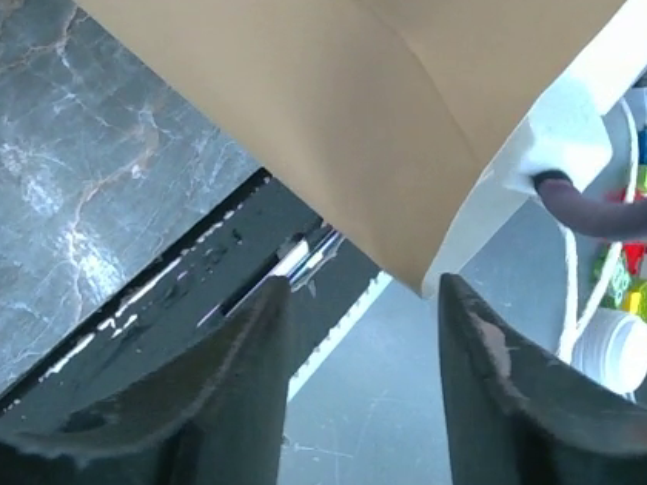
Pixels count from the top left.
Seen from the camera, of the spot at (387, 143) and the spot at (182, 142) the further one is the spot at (182, 142).
The depth of the spot at (395, 422) is 50.7 centimeters.
A string stretched from the spot at (387, 143) to the spot at (405, 413) would measure 41.6 centimeters.
The camera's distance to the spot at (242, 445) comes out to 9.2 centimeters.
Of the spot at (25, 204) and the spot at (405, 413), the one nearer the lens is the spot at (25, 204).
The camera's distance to the spot at (50, 176) comes out to 29.9 centimeters.
The actual distance between the spot at (395, 422) and the spot at (242, 445) is close to 43.5 centimeters.
